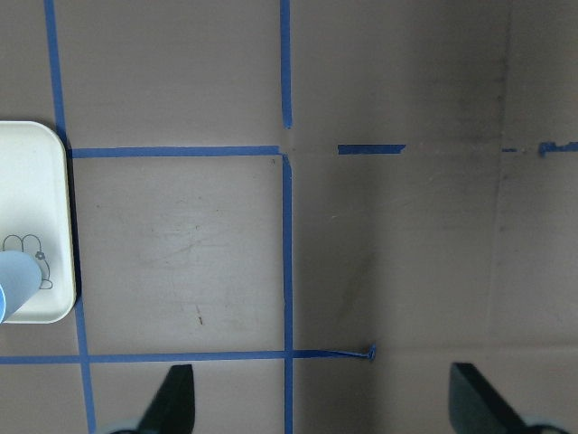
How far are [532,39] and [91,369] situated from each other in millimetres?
618

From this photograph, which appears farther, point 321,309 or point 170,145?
point 321,309

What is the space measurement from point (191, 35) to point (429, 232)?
0.334 metres

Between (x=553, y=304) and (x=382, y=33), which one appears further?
(x=553, y=304)

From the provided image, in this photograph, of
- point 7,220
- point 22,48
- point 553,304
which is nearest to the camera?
point 22,48

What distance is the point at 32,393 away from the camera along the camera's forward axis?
497mm

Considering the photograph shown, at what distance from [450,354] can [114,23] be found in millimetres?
527

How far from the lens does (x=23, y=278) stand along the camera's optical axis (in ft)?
1.414

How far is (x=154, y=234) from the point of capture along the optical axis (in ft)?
1.533

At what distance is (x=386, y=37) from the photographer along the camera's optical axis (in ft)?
1.436

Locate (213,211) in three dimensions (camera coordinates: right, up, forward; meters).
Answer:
(-0.088, 0.006, 0.464)

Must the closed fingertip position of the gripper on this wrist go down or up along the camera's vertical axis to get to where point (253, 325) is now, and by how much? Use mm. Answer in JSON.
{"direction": "down", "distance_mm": 69}

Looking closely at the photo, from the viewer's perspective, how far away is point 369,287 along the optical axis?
0.486 meters

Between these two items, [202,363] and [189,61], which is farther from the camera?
[202,363]

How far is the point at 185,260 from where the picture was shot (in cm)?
47.4

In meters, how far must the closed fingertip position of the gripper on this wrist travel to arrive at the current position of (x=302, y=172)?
0.318

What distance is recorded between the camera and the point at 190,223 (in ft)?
1.530

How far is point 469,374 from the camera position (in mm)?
134

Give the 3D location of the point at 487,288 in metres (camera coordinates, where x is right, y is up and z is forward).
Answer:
(0.228, -0.085, 0.490)

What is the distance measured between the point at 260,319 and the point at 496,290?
27.9 cm

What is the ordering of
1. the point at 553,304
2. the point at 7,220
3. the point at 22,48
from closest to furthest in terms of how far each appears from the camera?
the point at 22,48 < the point at 7,220 < the point at 553,304

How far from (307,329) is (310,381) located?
0.219ft

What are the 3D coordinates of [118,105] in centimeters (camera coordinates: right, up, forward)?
(-18.4, 11.8, 44.1)

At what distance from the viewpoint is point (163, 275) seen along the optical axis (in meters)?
0.476

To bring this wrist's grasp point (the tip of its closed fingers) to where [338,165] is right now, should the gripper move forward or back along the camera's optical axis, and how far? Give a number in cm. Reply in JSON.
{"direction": "forward", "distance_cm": 29.9}

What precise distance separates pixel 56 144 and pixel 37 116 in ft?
0.121

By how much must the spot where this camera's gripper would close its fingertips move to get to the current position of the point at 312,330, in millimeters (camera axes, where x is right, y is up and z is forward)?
(12, -76, 333)
